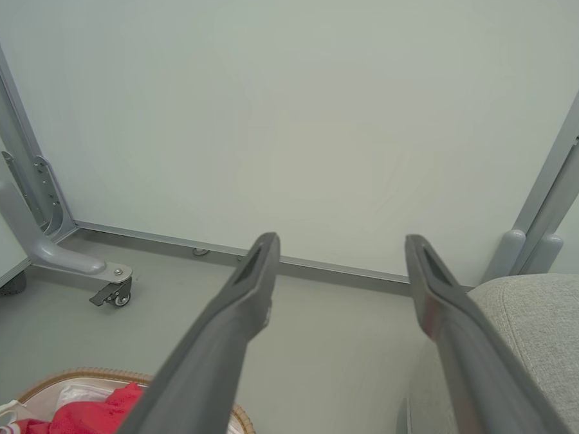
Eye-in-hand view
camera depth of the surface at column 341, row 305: 26.6 inches
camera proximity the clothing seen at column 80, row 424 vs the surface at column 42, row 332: The clothing seen at column 80, row 424
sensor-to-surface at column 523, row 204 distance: 19.5 inches
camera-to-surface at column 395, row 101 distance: 18.3 inches
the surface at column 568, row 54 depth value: 14.6 inches
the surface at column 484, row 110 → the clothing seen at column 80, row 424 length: 25.9 inches
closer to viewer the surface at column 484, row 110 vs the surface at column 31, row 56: The surface at column 484, row 110
